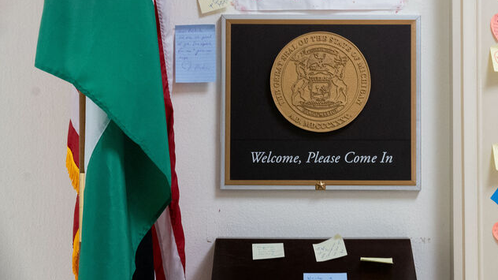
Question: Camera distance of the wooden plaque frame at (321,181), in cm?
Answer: I'd say 137.6 centimeters.

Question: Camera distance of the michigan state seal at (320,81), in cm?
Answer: I'd say 137.7 centimeters.

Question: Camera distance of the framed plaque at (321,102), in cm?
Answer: I'd say 137.3 centimeters.

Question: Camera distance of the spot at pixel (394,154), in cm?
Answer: I'd say 137.1 centimeters.

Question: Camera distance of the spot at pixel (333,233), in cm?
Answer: I'd say 138.2 centimeters.

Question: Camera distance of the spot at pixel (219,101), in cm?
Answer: I'd say 139.5 centimeters.

